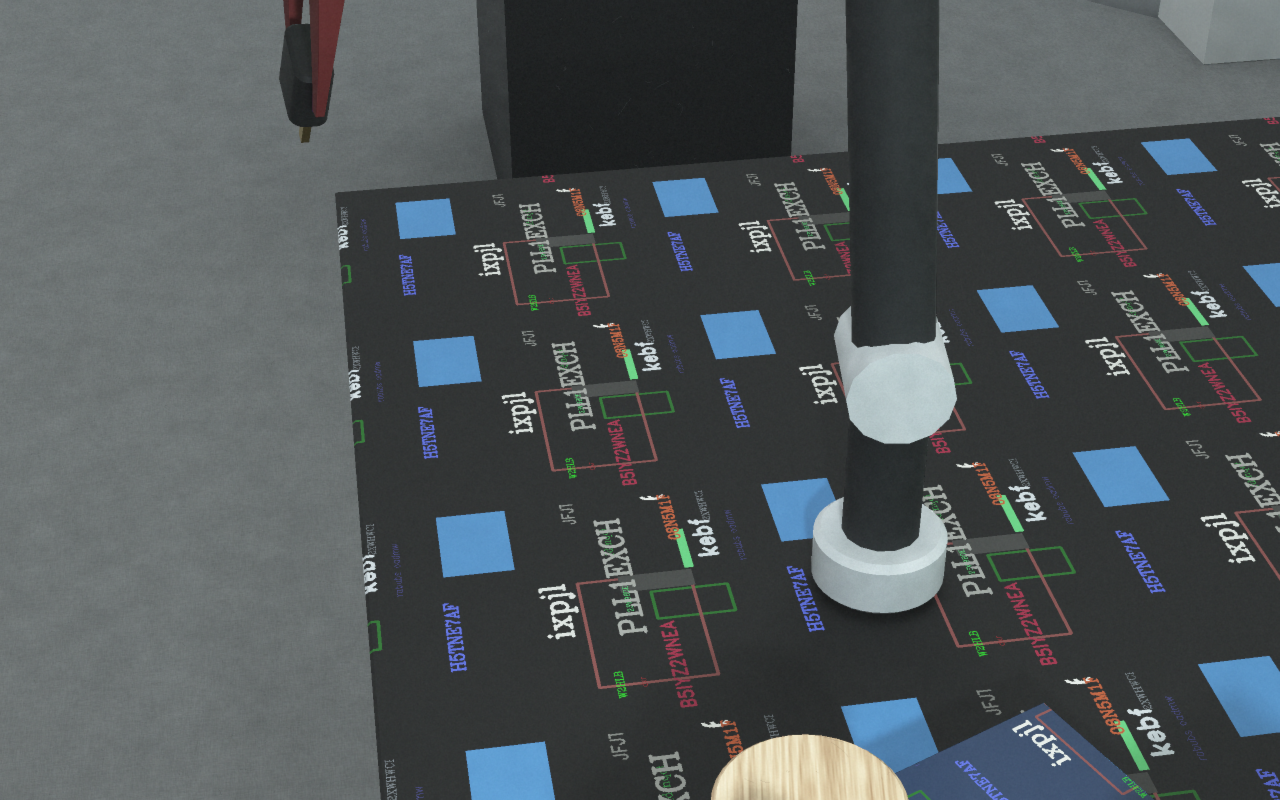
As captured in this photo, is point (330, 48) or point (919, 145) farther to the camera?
point (919, 145)

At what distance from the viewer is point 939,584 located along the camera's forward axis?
3.632 ft

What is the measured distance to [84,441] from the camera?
9.268 ft

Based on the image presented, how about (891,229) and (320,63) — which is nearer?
(320,63)

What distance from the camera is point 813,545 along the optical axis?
1111 millimetres

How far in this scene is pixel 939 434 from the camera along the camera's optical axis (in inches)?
48.89

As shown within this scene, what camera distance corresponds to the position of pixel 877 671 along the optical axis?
1.060 meters

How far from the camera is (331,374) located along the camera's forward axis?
2.966 meters

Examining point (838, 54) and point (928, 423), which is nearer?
point (928, 423)

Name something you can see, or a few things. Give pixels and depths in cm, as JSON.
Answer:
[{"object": "charger", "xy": [299, 80], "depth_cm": 92.1}]

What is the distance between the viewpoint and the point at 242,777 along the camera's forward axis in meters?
2.271

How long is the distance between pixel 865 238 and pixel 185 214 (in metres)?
2.568

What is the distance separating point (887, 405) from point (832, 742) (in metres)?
0.265

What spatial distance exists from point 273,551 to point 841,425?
1508mm

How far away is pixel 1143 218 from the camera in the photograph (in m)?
1.472

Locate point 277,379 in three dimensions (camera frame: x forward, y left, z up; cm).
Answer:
(295.6, 54.5, 3.1)

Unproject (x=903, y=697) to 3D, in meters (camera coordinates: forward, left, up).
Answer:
(1.043, -0.140, -0.158)

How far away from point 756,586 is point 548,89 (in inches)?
80.35
